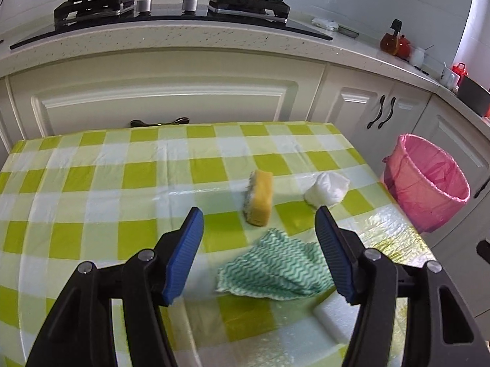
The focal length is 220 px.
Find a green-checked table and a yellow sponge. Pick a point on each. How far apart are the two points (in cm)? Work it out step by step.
Green-checked table: at (79, 200), depth ≈ 25.1 cm
Yellow sponge: at (261, 194), depth ≈ 27.7 cm
Gap across the image ≈ 27.4 cm
Depth gap = 27.7 − 25.1 = 2.6 cm
Straight-line distance = √(gap across the image² + depth gap²) = √(27.4² + 2.6²) = 27.5 cm
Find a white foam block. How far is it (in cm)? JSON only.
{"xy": [336, 318], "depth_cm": 17.1}
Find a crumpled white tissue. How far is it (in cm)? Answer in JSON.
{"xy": [326, 189], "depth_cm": 30.6}
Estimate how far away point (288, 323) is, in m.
0.20
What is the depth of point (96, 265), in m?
0.20
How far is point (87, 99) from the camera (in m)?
0.34
